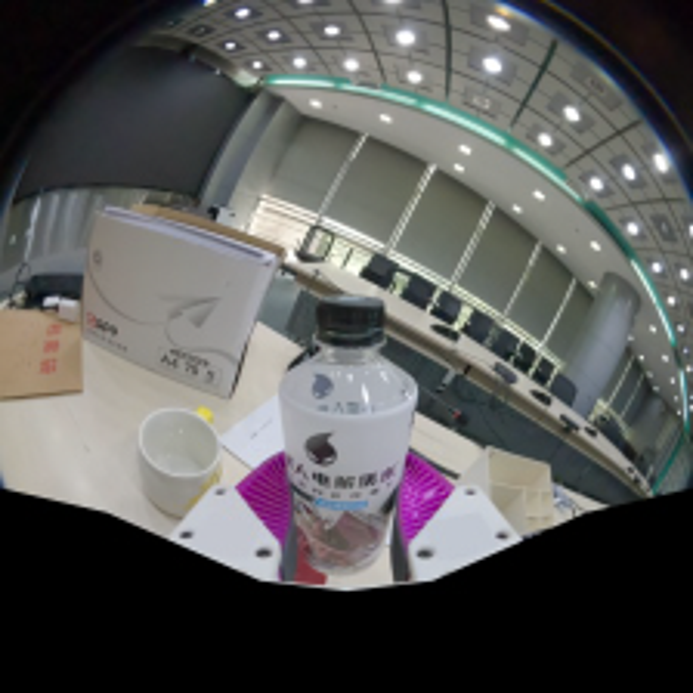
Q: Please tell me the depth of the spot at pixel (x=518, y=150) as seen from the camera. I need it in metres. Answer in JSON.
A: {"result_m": 2.0}
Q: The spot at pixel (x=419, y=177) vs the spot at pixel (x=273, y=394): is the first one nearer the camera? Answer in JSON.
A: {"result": false}
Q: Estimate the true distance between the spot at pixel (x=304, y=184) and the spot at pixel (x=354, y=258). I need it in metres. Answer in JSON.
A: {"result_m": 1.8}
